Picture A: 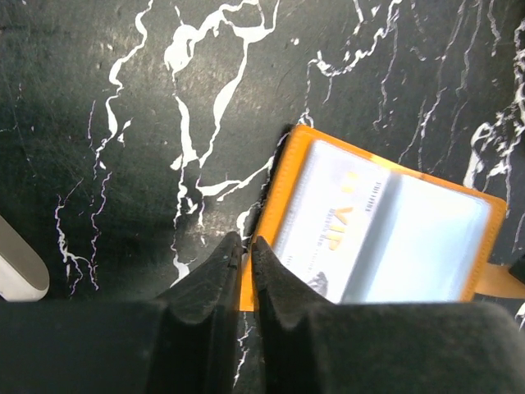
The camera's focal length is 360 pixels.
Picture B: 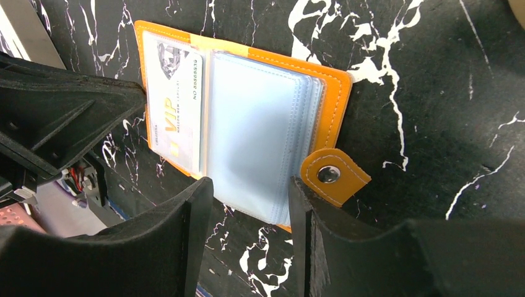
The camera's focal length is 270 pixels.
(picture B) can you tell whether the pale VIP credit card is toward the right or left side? left
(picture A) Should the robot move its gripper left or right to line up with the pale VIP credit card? right
